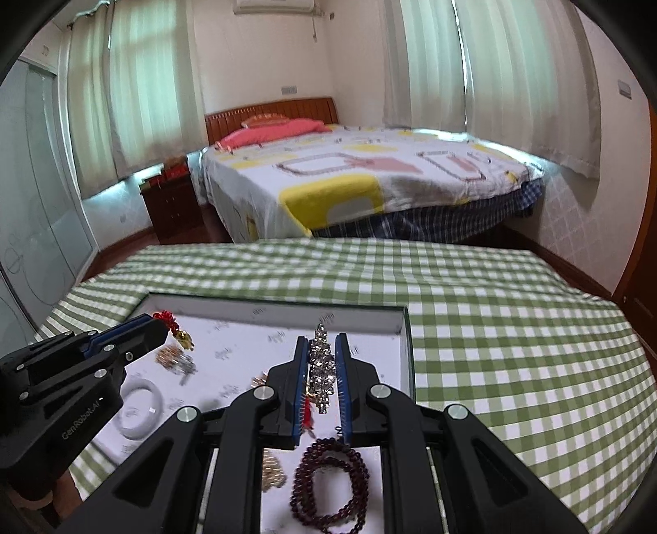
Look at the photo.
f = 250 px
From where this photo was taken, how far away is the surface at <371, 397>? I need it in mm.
71 millimetres.
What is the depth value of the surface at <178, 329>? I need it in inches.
6 inches.
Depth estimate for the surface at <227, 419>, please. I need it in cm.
6 centimetres.
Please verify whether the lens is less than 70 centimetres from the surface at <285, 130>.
No.
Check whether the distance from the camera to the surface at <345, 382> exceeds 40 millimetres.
Yes.
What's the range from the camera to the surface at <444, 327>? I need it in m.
0.24 metres.
